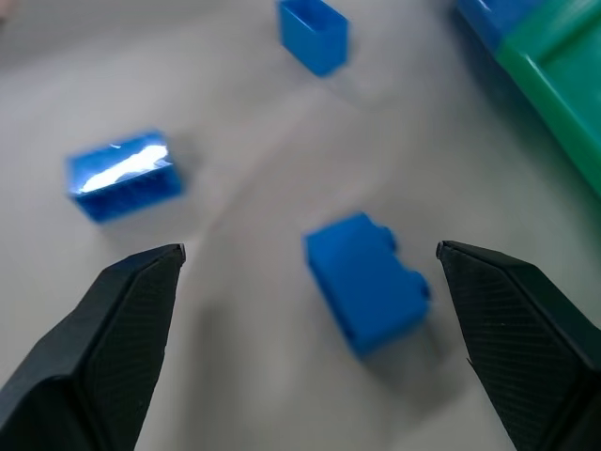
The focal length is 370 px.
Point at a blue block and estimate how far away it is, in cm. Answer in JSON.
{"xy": [126, 176], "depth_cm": 11.8}
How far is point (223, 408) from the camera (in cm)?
9.5
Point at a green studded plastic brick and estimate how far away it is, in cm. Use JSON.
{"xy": [551, 55], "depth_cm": 10.9}
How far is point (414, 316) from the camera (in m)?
0.089
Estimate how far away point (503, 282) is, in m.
0.072
